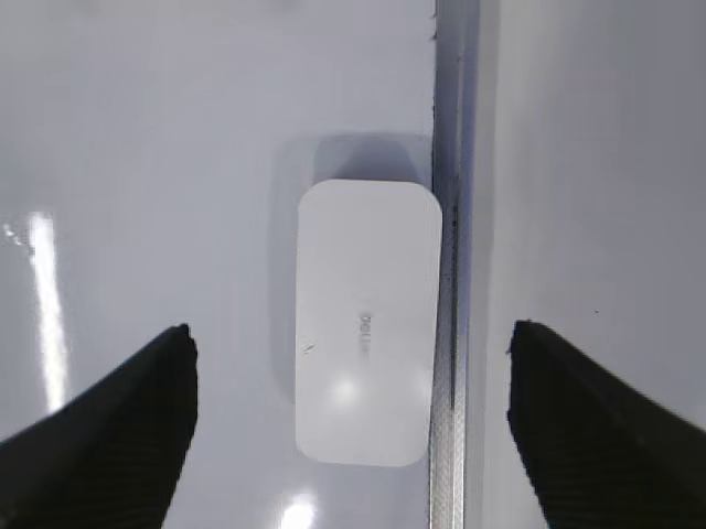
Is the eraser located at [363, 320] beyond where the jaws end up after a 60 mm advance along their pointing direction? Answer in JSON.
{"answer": true}
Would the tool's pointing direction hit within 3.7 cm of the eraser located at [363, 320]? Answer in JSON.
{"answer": false}
